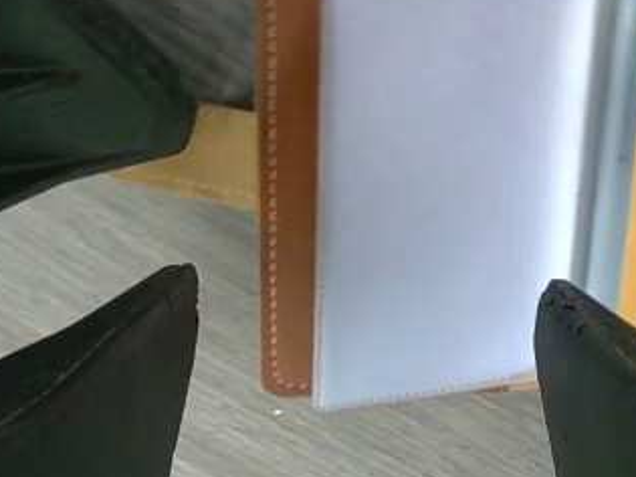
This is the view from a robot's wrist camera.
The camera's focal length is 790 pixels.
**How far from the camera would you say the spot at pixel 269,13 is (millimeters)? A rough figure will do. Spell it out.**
one hundred sixty-one millimetres

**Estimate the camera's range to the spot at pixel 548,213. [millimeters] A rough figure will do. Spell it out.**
one hundred sixty-seven millimetres

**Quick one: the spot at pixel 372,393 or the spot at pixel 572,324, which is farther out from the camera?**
the spot at pixel 372,393

